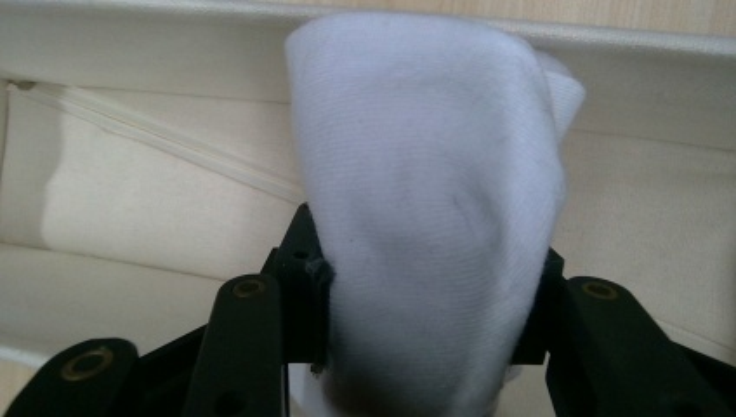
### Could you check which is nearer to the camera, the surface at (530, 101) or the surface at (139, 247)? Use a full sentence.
Comparing how far the surface at (530, 101) and the surface at (139, 247) are from the camera, the nearer is the surface at (530, 101).

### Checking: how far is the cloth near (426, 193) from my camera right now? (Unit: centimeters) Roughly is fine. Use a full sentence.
The camera sees the cloth near (426, 193) at a depth of 8cm.

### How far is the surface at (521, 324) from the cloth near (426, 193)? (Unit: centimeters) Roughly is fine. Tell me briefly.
The surface at (521, 324) and the cloth near (426, 193) are 3cm apart.

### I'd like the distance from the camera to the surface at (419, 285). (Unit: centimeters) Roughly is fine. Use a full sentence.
In this image, the depth of the surface at (419, 285) is roughly 7cm.

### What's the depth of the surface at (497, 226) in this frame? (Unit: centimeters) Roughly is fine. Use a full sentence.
The range from the camera to the surface at (497, 226) is 7cm.

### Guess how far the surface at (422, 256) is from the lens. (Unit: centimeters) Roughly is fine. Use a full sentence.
In this image, the depth of the surface at (422, 256) is roughly 7cm.

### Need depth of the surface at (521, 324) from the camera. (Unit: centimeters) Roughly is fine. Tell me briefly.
The depth of the surface at (521, 324) is 8cm.

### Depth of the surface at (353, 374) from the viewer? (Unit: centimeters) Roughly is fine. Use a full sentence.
Along the camera's viewing axis, the surface at (353, 374) is 8cm out.

